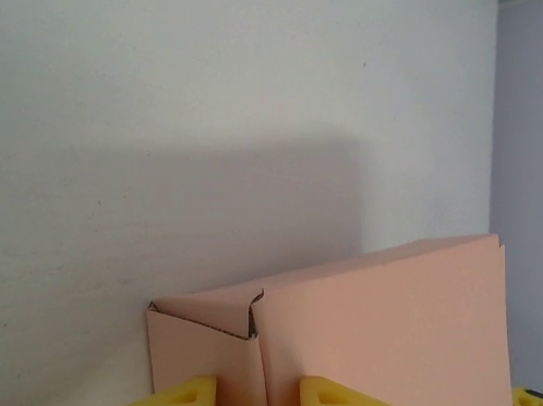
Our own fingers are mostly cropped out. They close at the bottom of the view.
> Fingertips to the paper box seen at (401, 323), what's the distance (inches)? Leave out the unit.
1.9
